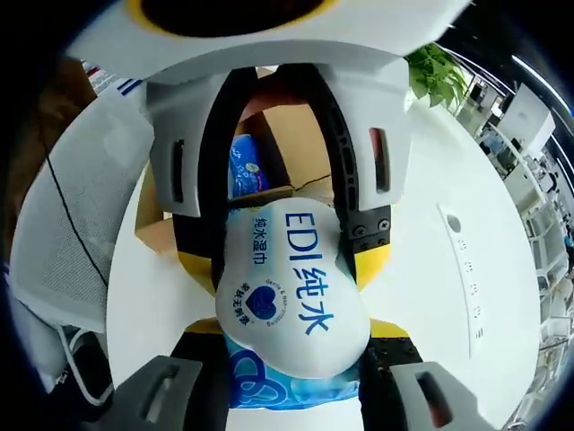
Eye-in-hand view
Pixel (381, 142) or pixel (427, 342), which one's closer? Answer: pixel (381, 142)
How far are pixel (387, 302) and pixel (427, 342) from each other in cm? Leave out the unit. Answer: 9.2
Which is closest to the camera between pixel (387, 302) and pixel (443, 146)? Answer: pixel (387, 302)
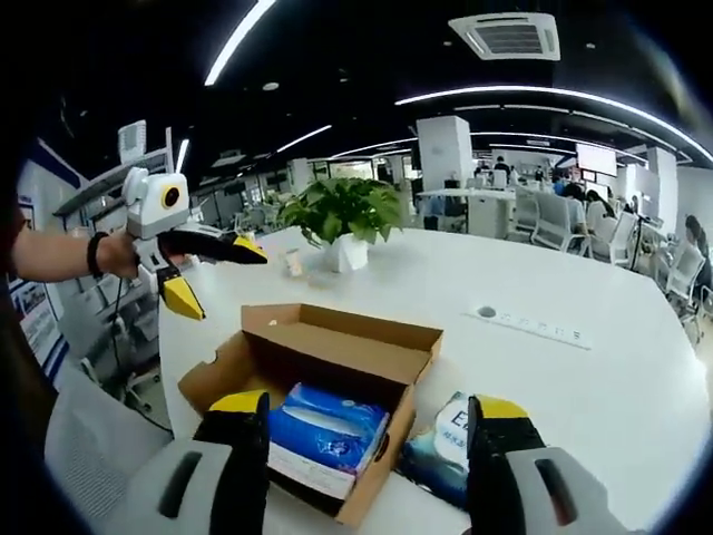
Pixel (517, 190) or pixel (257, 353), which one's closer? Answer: pixel (257, 353)
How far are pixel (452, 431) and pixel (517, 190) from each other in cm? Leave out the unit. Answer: 298.0
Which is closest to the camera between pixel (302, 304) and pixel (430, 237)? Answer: pixel (302, 304)
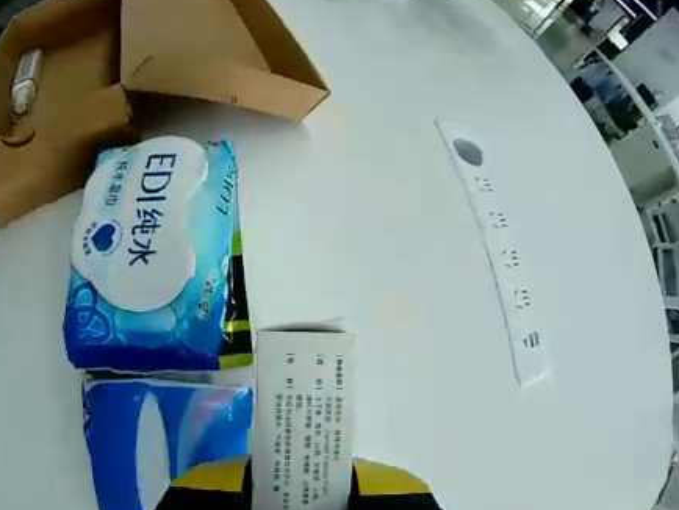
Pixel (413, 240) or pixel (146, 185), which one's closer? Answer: pixel (146, 185)
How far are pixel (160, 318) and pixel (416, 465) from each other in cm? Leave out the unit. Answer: 20.6
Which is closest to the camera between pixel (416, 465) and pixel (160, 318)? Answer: pixel (160, 318)
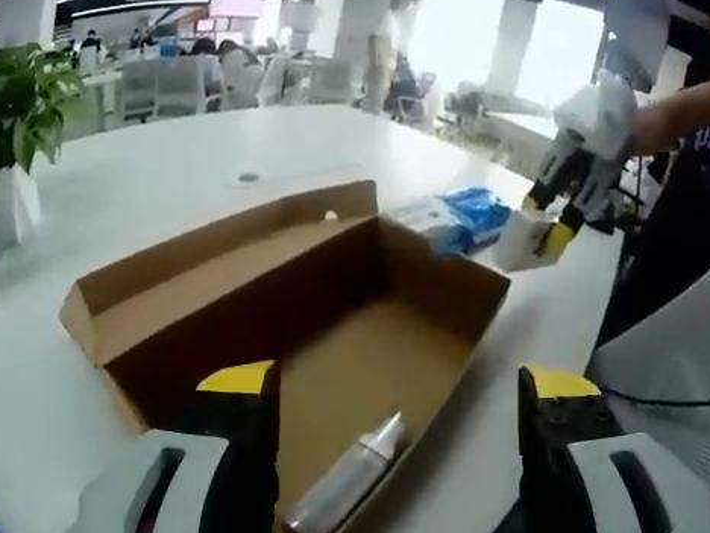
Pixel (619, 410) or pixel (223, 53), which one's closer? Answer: pixel (619, 410)
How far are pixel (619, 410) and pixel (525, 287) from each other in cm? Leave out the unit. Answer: 23.1
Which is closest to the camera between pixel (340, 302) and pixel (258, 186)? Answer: pixel (340, 302)
